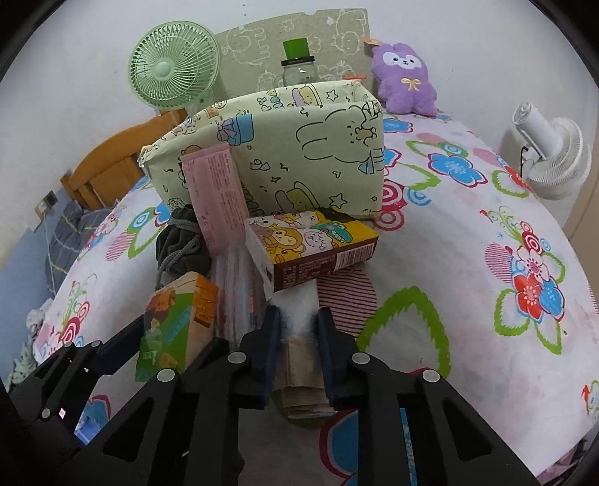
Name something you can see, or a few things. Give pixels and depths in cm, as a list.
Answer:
- folded beige socks [303,378]: 9.3 cm

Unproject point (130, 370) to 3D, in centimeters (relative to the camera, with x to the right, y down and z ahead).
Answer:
(-13.1, 9.0, 12.9)

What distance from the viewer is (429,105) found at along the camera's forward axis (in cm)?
35.8

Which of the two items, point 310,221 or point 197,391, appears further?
point 310,221

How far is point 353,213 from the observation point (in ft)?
0.581

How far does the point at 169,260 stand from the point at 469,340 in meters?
0.215

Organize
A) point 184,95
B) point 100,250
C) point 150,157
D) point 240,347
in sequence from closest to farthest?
1. point 240,347
2. point 150,157
3. point 100,250
4. point 184,95

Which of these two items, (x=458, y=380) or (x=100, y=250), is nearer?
(x=458, y=380)

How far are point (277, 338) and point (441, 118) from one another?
531mm

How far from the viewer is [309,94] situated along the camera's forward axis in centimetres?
22.6

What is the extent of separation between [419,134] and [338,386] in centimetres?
38.5

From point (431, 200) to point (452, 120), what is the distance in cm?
36.1

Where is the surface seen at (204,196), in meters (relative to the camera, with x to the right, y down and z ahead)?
(-0.068, -0.044, 0.155)

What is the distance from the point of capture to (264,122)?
12.8cm

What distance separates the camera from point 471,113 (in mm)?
436

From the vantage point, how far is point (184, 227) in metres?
0.167

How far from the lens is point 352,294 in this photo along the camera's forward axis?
145 millimetres

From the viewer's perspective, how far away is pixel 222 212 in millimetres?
160
